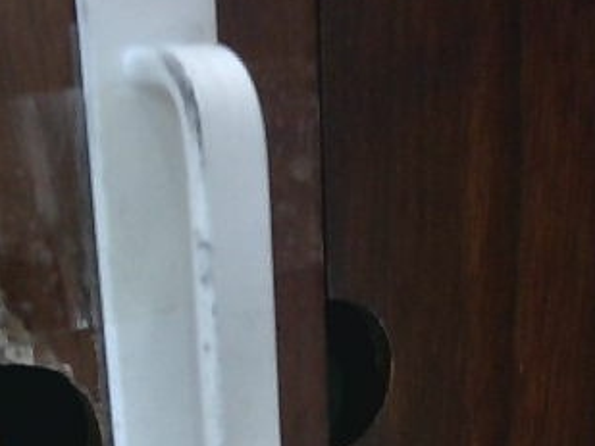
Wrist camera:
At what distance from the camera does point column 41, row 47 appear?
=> 0.173 meters
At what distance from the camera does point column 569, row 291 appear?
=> 0.259 meters
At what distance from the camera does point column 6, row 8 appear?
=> 0.169 meters
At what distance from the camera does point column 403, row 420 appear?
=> 0.235 meters
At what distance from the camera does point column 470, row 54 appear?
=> 0.232 meters
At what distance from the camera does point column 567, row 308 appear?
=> 0.260 meters
